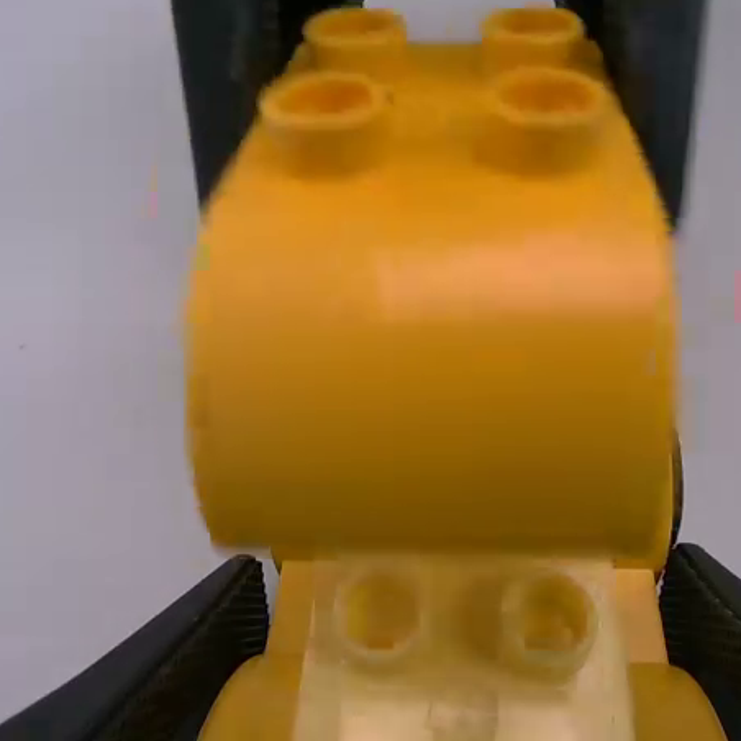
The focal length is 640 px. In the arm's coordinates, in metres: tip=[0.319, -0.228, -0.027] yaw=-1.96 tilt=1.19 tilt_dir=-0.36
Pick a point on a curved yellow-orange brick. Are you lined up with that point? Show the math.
Curved yellow-orange brick: pixel (433, 351)
Where the gripper would land, going straight down: (463, 587)
Offset right in the picture ≈ 0.003 m
Offset up in the picture ≈ -0.010 m (measured in the arm's xy plane; from this camera angle, the point appears above the landing spot)
Picture right, in the arm's axes = (cos(yaw), sin(yaw)) = (cos(-1.96), sin(-1.96)) = (-0.379, -0.925)
Picture up, in the arm's axes = (-sin(yaw), cos(yaw)) = (0.925, -0.379)
Move = offset right · picture right + offset up · picture up = 0.003 · (-0.379, -0.925) + (-0.010) · (0.925, -0.379) = (-0.010, 0.001) m
Goal = tip + move = (0.319, -0.228) + (-0.010, 0.001) = (0.309, -0.227) m
Distance to move = √((-0.010)² + 0.001²) = 0.010 m
Lined up (within 0.02 m)? 0.010 < 0.02, so yes
